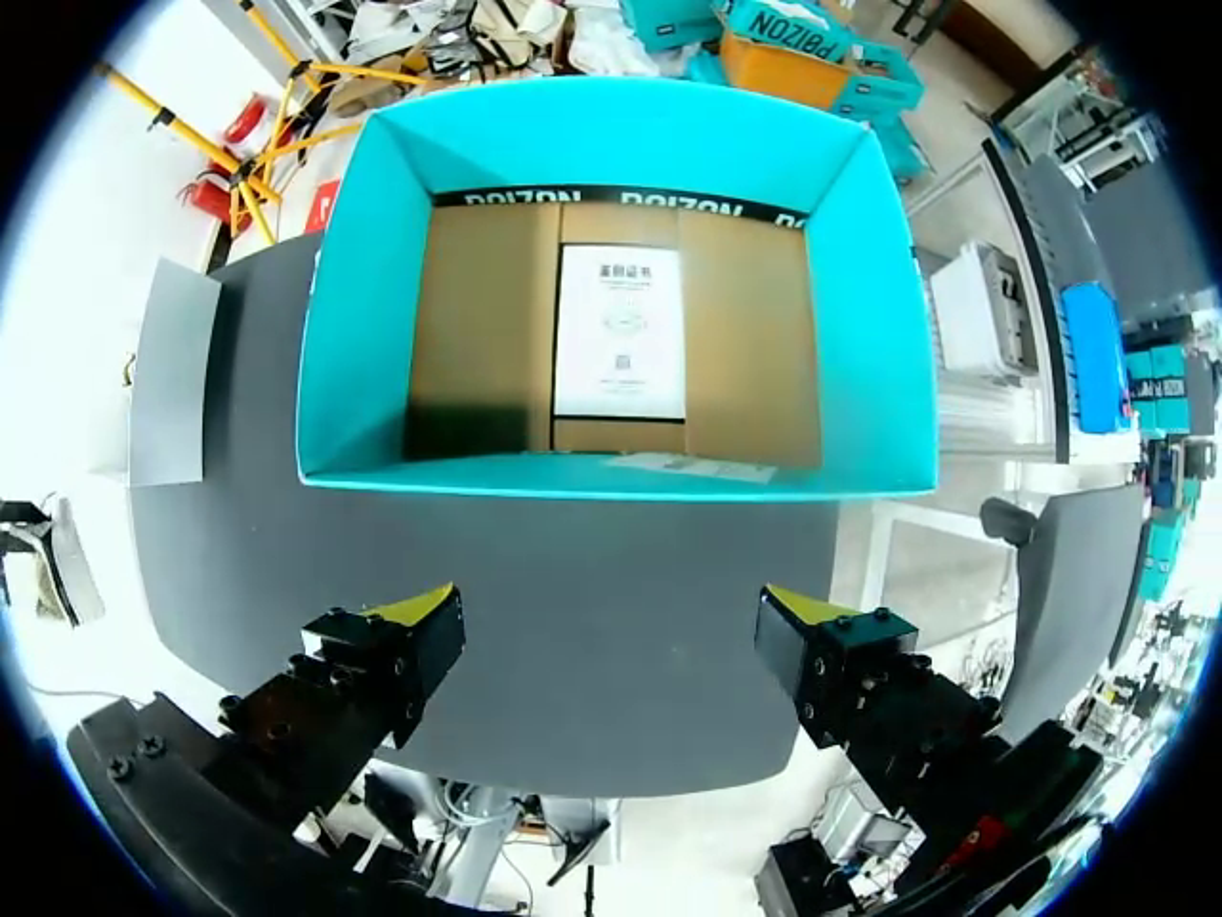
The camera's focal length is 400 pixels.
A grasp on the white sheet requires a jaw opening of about 11 cm.
